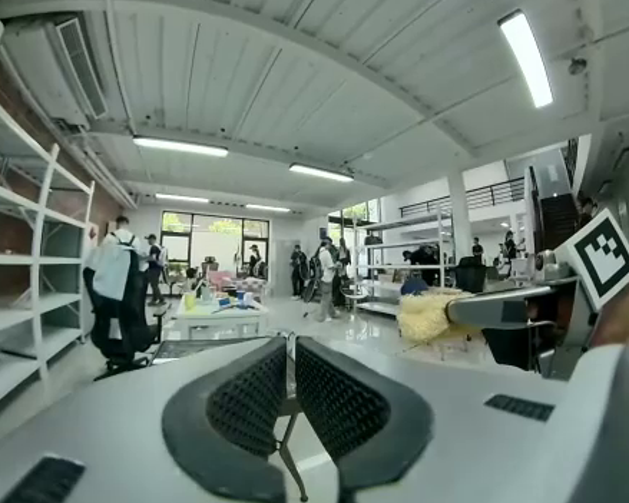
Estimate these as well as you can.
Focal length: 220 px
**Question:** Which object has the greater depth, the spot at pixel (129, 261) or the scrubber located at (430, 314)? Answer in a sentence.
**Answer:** From the camera's viewpoint, the farther of the spot at pixel (129, 261) and the scrubber located at (430, 314) is the spot at pixel (129, 261).

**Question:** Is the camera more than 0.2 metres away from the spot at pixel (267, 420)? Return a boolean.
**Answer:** false

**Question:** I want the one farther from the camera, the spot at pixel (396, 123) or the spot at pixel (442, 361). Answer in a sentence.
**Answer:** Out of the spot at pixel (396, 123) and the spot at pixel (442, 361), the one further from the camera is the spot at pixel (396, 123).

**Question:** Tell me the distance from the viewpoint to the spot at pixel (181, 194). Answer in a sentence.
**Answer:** The spot at pixel (181, 194) is at a depth of 4.32 metres.

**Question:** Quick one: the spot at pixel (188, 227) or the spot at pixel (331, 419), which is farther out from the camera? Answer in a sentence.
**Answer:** Between the spot at pixel (331, 419) and the spot at pixel (188, 227), the one lying at greater depth is the spot at pixel (188, 227).

